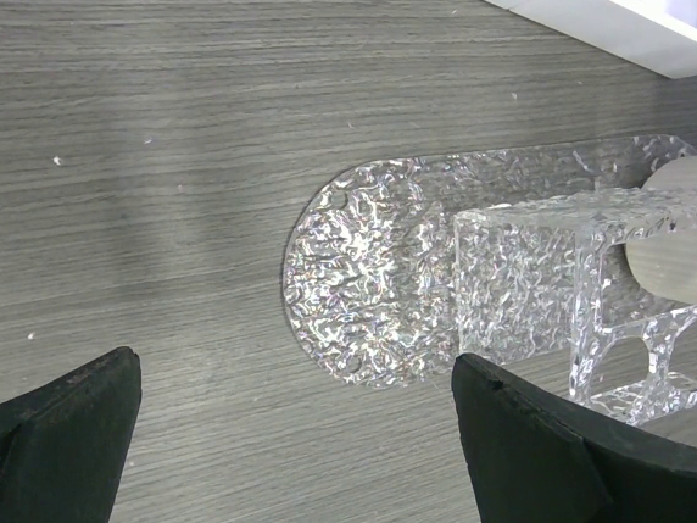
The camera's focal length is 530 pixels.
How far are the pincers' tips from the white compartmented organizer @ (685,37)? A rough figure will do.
0.26 m
